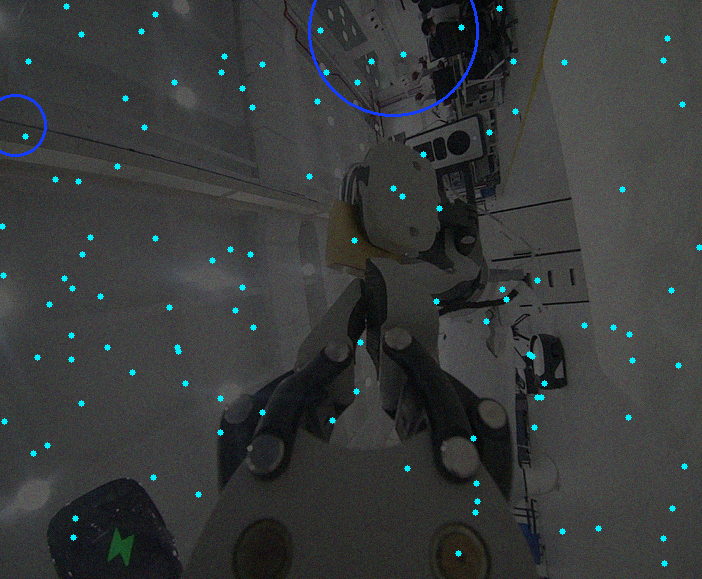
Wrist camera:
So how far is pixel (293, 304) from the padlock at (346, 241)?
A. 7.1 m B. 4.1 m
B. 4.1 m
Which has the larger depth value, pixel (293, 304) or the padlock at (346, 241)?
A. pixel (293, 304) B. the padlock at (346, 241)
A. pixel (293, 304)
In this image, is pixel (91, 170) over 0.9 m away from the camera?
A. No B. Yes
B. Yes
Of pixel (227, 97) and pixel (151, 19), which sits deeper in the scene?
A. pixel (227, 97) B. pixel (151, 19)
A. pixel (227, 97)
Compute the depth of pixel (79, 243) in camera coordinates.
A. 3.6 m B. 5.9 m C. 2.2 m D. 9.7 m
C. 2.2 m
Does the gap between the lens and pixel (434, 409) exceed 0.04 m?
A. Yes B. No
A. Yes
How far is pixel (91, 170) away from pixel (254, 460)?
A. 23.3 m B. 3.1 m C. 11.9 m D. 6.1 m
B. 3.1 m
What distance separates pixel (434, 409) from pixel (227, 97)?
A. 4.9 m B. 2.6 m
A. 4.9 m
